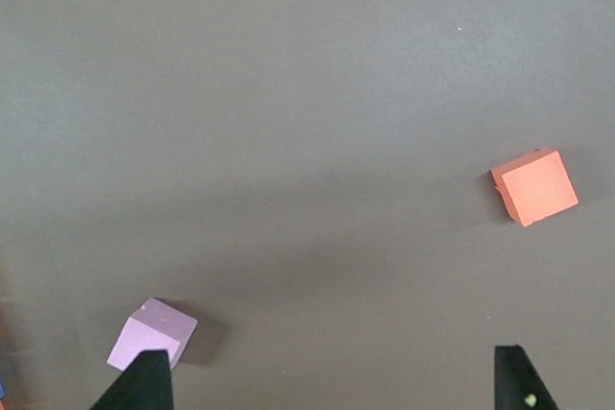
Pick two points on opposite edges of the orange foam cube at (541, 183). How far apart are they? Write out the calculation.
Actual size ≈ 6.8 cm
Endpoints: (503, 200), (566, 173)
Size in pixels = √((566 - 503)² + (200 - 173)²) = 69 px
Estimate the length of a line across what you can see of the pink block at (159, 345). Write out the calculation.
Actual size ≈ 6.5 cm
Endpoints: (124, 327), (179, 355)
Size in pixels = √((179 - 124)² + (355 - 327)²) = 62 px
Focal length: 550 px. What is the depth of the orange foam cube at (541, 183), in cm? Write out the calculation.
Depth = focal length × actual size / size in pixels = 550 × 6.8 / 69 = 54.2 cm
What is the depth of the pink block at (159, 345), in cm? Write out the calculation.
Depth = focal length × actual size / size in pixels = 550 × 6.5 / 62 = 57.7 cm
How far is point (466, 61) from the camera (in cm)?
60.6
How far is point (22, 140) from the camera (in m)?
0.629
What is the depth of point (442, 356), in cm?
63.8
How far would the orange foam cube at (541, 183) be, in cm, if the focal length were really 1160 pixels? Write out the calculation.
Depth = focal length × actual size / size in pixels = 1160 × 6.8 / 69 = 114.3 cm
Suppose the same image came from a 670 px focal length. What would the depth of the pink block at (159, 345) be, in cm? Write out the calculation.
Depth = focal length × actual size / size in pixels = 670 × 6.5 / 62 = 70.2 cm
